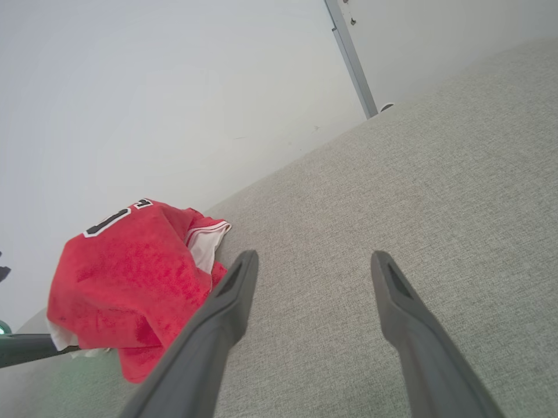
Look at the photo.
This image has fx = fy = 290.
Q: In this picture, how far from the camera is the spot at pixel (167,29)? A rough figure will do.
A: Approx. 524 millimeters
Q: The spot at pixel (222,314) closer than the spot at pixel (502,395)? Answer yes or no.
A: Yes
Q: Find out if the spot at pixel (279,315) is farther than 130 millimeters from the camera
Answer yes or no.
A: Yes
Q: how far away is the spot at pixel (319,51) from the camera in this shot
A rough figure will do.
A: Approx. 542 millimeters
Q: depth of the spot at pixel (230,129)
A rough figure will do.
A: Approx. 610 millimeters
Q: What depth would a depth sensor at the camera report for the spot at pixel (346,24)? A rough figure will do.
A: Approx. 564 millimeters
